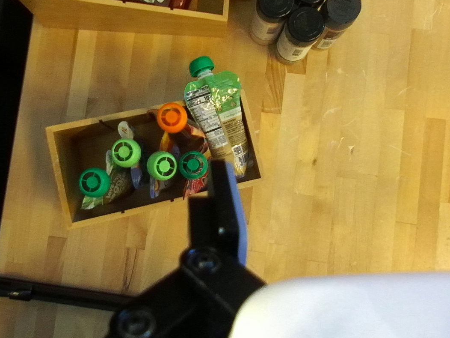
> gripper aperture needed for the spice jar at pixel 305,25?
3.9 centimetres
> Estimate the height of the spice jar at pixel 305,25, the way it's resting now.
11.0 centimetres
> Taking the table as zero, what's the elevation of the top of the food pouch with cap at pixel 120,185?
4.0 centimetres
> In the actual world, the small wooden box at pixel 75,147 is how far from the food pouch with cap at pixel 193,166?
17.7 centimetres
